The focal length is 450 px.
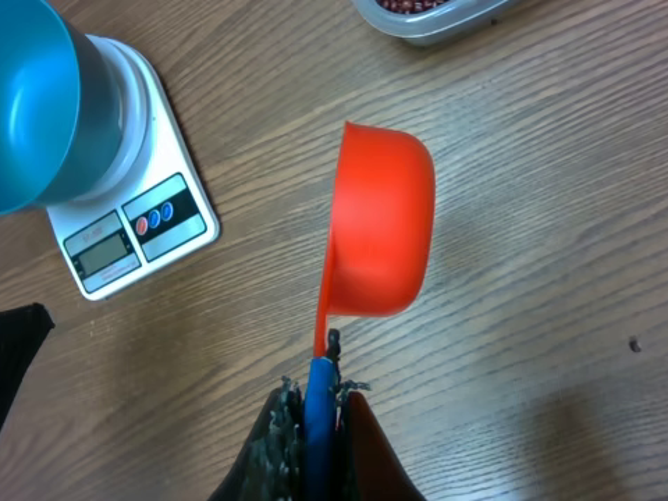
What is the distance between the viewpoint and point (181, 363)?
1.315 feet

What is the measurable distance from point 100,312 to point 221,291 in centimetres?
13.3

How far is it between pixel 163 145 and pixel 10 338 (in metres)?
0.191

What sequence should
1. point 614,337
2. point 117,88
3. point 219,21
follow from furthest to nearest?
point 219,21 → point 117,88 → point 614,337

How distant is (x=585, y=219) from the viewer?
307 millimetres

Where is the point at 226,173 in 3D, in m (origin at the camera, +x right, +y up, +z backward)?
(-0.093, 0.066, -0.387)

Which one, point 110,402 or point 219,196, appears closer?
point 219,196

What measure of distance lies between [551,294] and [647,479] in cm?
13.3

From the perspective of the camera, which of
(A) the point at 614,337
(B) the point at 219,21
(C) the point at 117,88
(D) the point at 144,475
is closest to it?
(A) the point at 614,337

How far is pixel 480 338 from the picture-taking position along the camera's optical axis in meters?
0.327

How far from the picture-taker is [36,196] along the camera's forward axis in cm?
31.4

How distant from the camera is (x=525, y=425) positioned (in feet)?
1.046

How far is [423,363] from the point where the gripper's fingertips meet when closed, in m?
0.259

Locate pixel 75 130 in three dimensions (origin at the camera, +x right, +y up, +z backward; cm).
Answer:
(-17.5, 8.2, -30.3)

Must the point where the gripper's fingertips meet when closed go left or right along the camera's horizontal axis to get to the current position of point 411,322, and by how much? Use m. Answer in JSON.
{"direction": "right", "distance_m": 0.059}

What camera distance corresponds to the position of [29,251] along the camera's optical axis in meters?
0.452

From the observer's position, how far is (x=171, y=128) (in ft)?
1.241

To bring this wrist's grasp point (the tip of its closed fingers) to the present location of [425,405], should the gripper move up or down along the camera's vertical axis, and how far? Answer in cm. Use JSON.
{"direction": "down", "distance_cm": 8.2}

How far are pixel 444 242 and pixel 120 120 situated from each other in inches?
10.65

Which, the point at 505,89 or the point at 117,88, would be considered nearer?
the point at 505,89

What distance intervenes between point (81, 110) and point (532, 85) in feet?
1.025

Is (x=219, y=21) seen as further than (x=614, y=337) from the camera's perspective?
Yes

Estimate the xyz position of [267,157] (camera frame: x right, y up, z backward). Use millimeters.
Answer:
(-55, 77, -376)

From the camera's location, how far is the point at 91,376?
430mm

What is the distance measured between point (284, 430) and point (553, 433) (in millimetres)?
306

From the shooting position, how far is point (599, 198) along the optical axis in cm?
30.5

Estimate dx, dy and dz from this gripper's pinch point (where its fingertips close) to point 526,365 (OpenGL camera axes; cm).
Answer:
(13.6, -4.6, -22.3)
